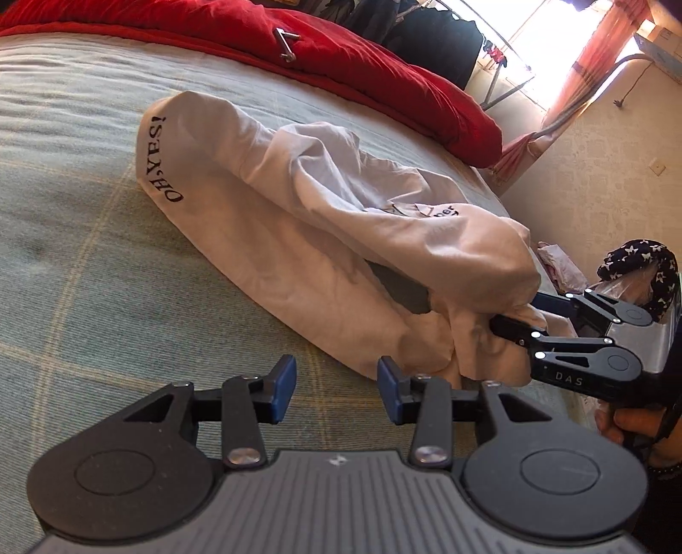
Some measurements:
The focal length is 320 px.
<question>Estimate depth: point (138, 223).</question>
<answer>0.189 m</answer>
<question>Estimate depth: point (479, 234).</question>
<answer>0.218 m</answer>
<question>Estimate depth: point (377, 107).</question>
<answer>0.710 m</answer>
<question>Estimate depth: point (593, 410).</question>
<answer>0.446 m</answer>
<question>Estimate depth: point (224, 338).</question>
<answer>0.177 m</answer>
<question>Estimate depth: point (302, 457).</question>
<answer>0.057 m</answer>
